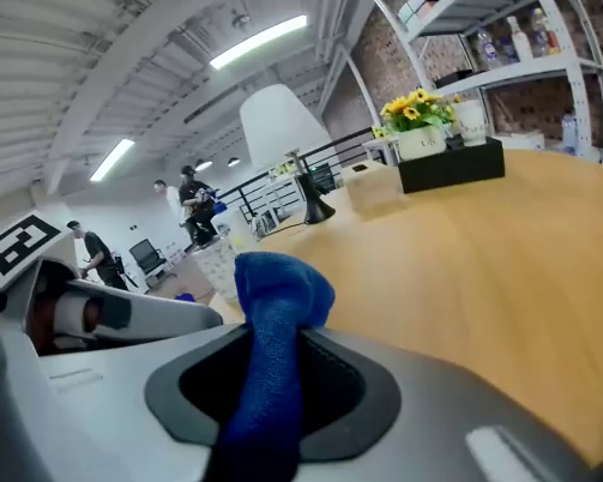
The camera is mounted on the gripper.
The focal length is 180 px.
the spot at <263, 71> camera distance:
2.48 meters
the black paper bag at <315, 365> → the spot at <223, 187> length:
not found
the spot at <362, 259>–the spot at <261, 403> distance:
0.24 meters
